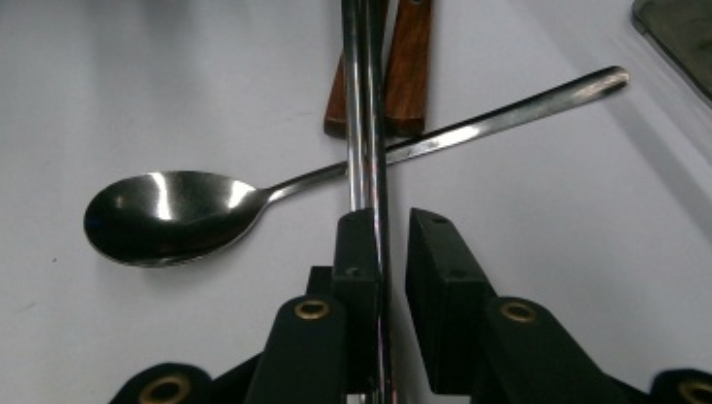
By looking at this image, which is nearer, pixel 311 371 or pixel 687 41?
pixel 311 371

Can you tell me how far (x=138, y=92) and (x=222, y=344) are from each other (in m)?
0.112

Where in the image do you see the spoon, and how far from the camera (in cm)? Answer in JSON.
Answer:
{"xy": [165, 212], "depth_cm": 13.0}

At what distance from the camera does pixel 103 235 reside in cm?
12.0

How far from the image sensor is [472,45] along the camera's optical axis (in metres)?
0.167

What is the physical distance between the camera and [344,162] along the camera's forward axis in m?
0.145

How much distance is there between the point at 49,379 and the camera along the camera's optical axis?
120mm

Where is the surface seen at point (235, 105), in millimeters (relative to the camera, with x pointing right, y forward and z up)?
(-47, 163, 37)

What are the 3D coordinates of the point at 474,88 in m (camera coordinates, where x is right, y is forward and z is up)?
(0.044, 0.157, 0.042)

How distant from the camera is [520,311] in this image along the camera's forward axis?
6.5 centimetres

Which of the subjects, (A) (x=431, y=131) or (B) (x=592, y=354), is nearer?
(B) (x=592, y=354)

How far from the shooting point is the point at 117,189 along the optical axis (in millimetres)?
131

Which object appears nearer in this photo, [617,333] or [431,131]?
[617,333]

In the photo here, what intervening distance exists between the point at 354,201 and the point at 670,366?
0.306ft

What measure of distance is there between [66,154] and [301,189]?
0.312 ft

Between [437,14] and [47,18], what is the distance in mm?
183

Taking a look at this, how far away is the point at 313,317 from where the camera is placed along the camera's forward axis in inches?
2.49

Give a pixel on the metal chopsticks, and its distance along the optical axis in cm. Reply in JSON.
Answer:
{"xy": [365, 96], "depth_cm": 13.6}

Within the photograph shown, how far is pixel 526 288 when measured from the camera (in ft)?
0.397
